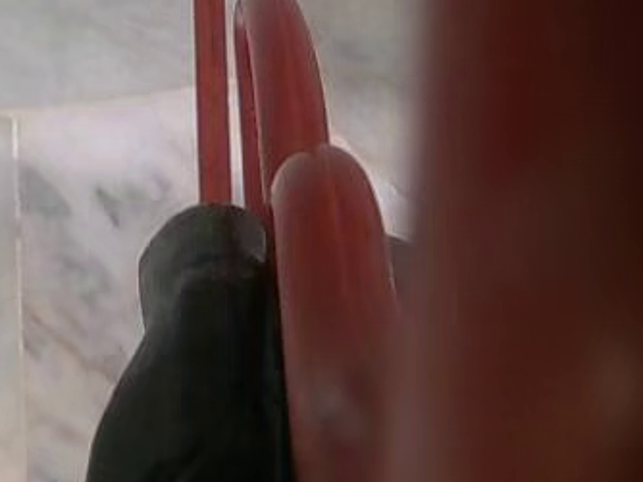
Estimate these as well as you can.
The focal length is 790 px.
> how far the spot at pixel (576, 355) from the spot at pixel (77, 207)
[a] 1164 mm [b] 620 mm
b
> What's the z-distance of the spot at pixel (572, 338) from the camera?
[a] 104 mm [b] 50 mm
a
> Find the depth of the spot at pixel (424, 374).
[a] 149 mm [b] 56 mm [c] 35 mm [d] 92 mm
d
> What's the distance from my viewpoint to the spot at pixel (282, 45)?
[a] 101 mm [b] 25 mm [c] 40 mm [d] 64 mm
a
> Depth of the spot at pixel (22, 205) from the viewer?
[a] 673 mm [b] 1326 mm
a
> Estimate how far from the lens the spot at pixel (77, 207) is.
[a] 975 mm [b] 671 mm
b
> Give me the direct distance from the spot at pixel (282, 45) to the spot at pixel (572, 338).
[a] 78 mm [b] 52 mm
b
